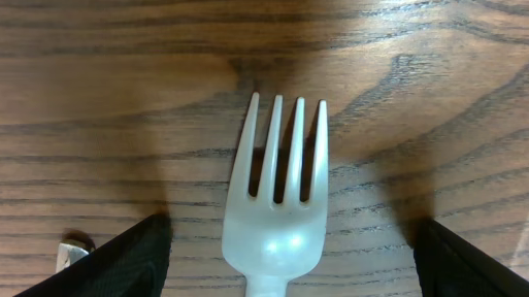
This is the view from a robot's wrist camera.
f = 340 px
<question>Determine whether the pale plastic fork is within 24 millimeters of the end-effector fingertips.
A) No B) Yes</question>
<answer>B</answer>
